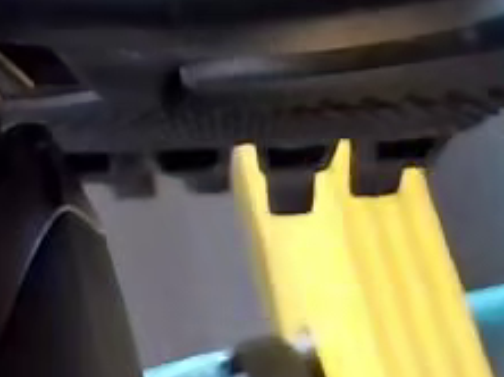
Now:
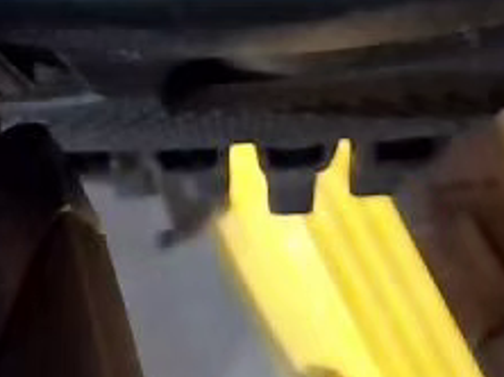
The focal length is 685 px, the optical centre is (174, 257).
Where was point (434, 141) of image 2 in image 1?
on the gripper
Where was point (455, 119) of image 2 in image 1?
on the gripper
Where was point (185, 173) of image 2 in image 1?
on the gripper
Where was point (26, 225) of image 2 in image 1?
on the gripper
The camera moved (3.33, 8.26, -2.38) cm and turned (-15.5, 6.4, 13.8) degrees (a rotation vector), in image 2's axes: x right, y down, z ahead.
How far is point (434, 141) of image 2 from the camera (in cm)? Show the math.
In image 1: it moves with the camera, so can't triangulate
Depth ≈ 9.9 cm
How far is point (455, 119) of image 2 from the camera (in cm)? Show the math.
In image 1: it moves with the camera, so can't triangulate
Depth ≈ 8.2 cm
